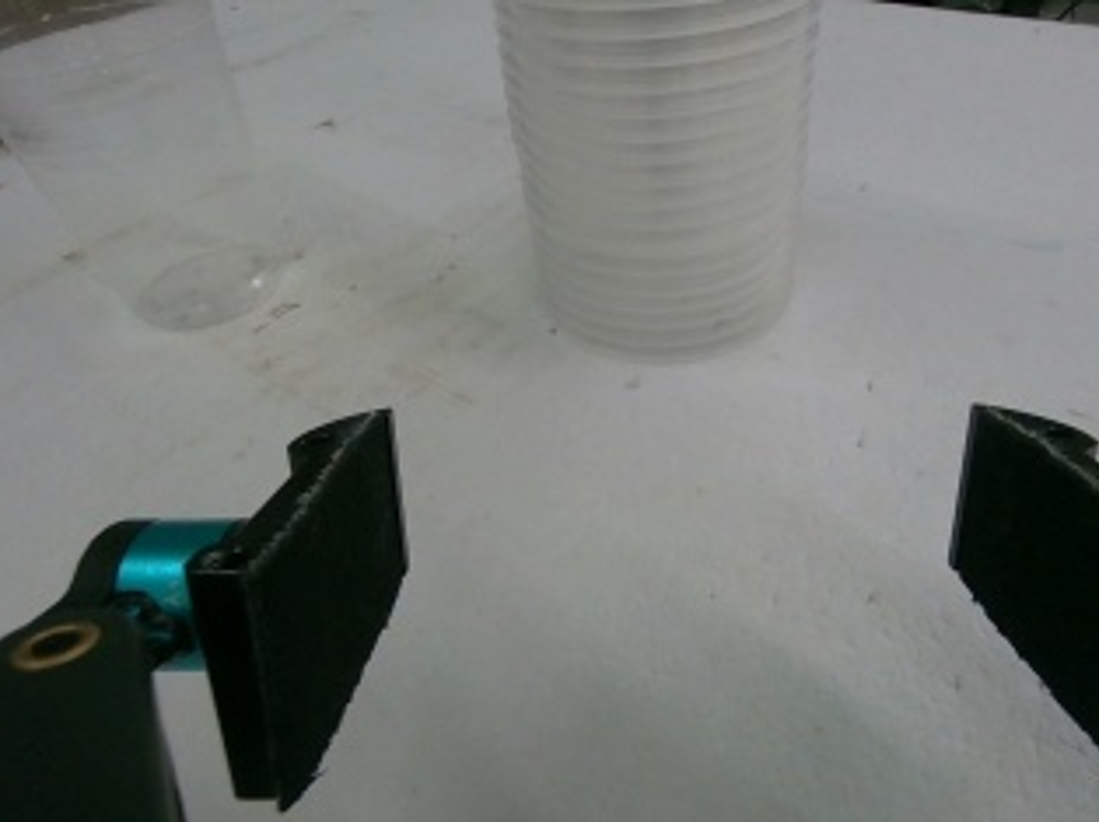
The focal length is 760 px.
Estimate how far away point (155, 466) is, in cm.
17.8
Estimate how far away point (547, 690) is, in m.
0.130
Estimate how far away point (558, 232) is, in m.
0.180
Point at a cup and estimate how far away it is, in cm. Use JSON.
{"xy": [96, 78], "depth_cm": 17.2}
